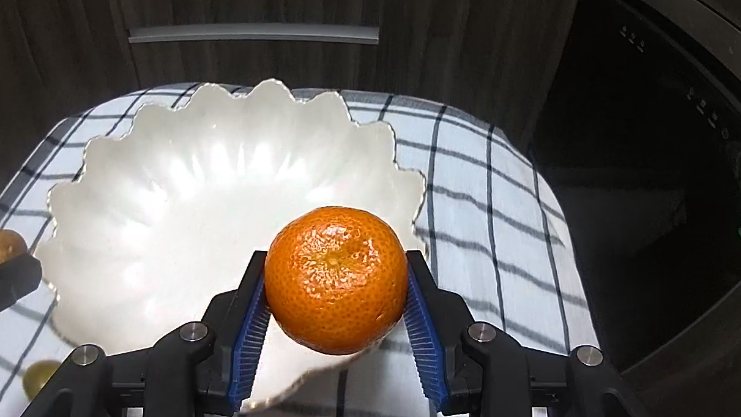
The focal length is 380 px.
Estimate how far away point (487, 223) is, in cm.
30.5
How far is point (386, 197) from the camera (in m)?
0.275
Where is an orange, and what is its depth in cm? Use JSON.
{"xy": [336, 268], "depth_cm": 9.4}
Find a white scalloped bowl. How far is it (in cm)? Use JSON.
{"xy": [166, 216], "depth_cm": 30.3}
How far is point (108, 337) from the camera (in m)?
0.192
